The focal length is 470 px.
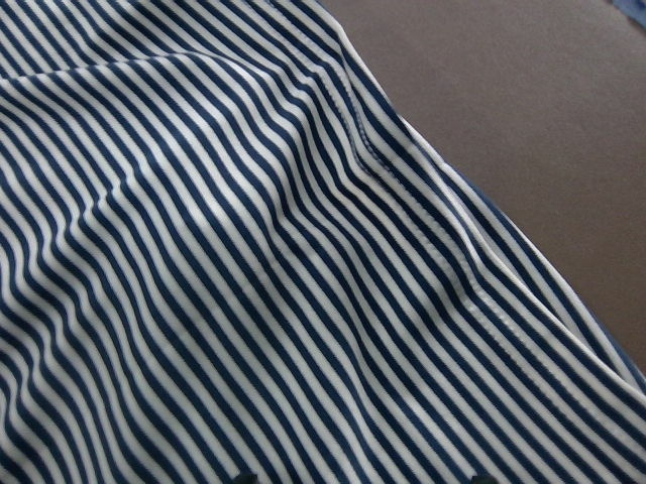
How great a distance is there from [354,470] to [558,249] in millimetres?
104

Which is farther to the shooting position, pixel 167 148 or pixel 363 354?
pixel 167 148

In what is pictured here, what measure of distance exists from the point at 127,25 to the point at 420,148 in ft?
0.436

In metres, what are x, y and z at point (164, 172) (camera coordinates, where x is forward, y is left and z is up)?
(0.173, 0.059, 0.025)

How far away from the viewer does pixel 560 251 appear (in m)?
0.168

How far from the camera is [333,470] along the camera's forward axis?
147 millimetres

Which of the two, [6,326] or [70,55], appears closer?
[6,326]

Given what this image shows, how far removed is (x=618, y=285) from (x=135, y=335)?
0.168m

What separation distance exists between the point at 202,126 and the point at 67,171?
5.6 cm

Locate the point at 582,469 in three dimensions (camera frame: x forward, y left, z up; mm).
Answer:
(146, -81, -72)

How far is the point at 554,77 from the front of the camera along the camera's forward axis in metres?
0.188

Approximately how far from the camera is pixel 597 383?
15.2 cm

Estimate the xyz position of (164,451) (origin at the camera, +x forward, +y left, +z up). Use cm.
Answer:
(15.2, 5.2, -6.9)

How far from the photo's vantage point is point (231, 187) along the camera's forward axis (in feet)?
0.554

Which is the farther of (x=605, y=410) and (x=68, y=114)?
(x=68, y=114)

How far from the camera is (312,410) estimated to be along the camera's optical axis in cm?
15.2

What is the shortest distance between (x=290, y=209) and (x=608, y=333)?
0.386 ft

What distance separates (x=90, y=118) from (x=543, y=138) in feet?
0.586

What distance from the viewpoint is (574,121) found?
182mm

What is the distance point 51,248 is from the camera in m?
0.165

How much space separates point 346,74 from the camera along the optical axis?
185 mm
